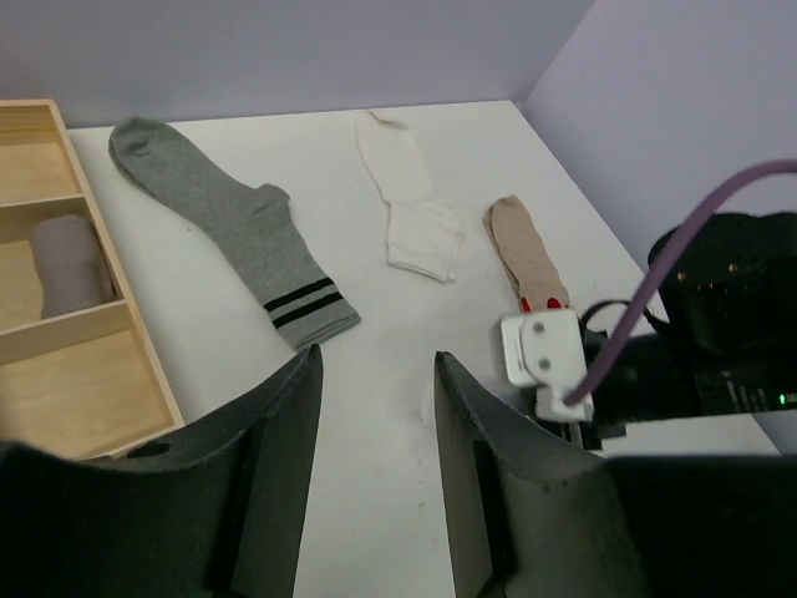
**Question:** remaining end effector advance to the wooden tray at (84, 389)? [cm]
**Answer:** 10.3 centimeters

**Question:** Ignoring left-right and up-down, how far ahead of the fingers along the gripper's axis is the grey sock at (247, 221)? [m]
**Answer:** 0.303 meters

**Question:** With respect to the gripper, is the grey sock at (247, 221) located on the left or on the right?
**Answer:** Left

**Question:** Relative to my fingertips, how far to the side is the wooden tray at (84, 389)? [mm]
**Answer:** 240 millimeters left

